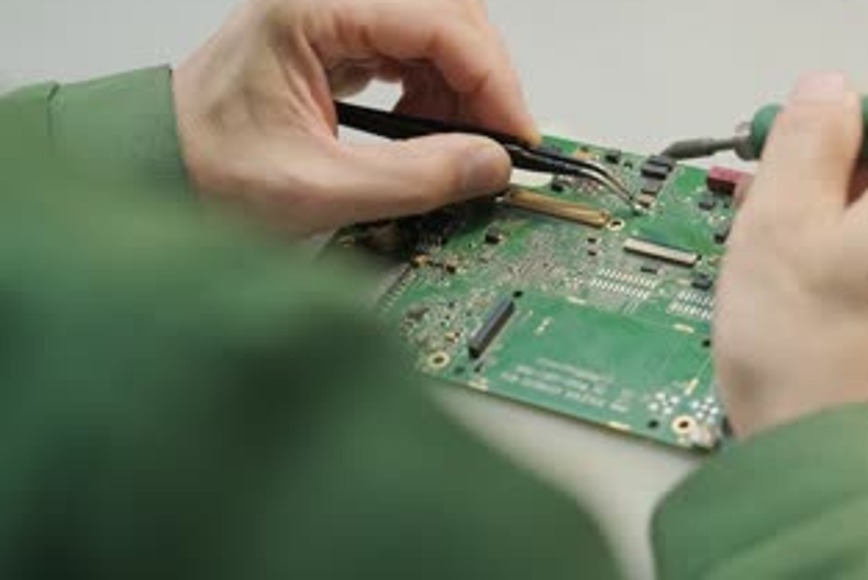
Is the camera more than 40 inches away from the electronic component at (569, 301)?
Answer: no
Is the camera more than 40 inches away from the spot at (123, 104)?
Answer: no
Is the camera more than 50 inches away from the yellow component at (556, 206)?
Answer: no
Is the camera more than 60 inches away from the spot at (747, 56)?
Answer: no
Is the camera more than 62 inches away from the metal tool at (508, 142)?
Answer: no
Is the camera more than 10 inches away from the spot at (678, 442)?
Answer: yes
